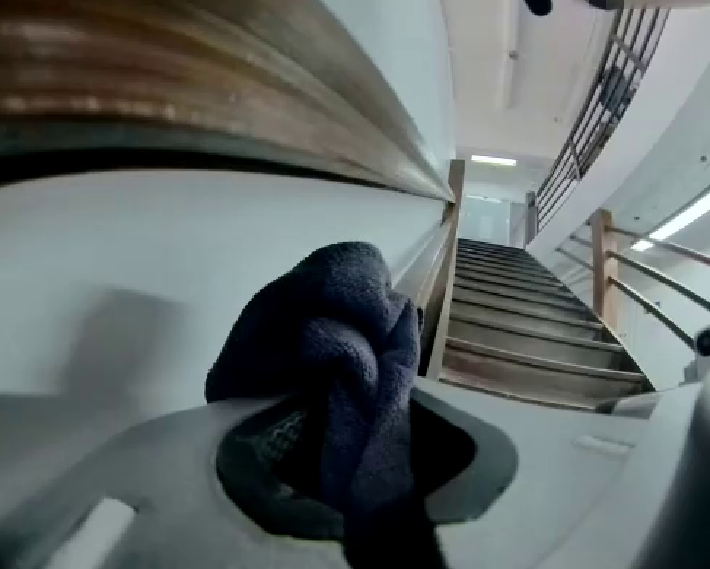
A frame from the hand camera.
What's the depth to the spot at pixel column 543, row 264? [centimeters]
about 238 cm
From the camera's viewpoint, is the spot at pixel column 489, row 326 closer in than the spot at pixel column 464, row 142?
yes
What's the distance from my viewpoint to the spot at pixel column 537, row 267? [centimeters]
about 225 cm
